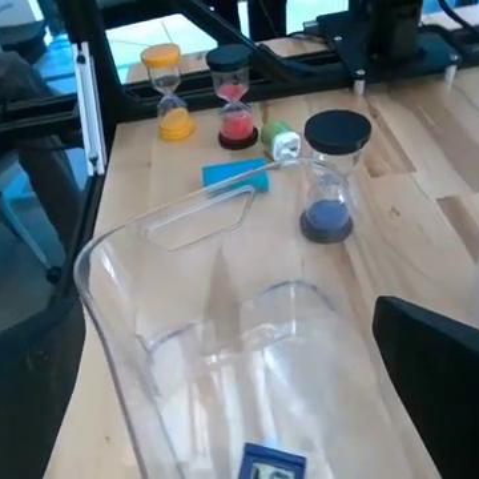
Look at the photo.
end effector lateral offset to the small blue block located at [264, 461] (centimetres; use signs: + is right): 2.6
jaw tips to the small blue block located at [264, 461] forward along the gripper's pointing direction (centimetres): 8.1
